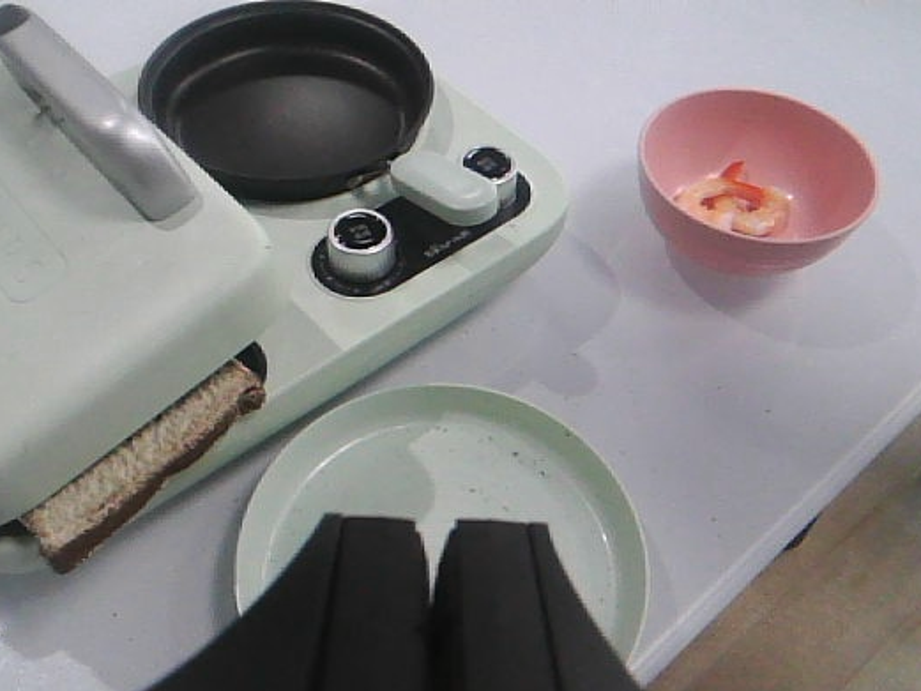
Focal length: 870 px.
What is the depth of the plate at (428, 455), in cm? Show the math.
True size ≈ 18.3 cm
Opposite edges: (259, 486), (641, 535)
Size in the image = √((641 - 259)² + (535 - 486)²) = 385 px
Depth = focal length · true size / size in the image = 870 · 18.3 / 385 = 41.4 cm
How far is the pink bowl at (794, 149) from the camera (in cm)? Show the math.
True size ≈ 14.0 cm
Opposite edges: (640, 182), (877, 182)
Size in the image = 877 - 640 = 237 px
Depth = focal length · true size / size in the image = 870 · 14.0 / 237 = 51.4 cm
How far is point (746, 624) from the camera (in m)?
1.195
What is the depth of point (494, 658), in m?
0.085
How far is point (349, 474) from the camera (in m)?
0.439
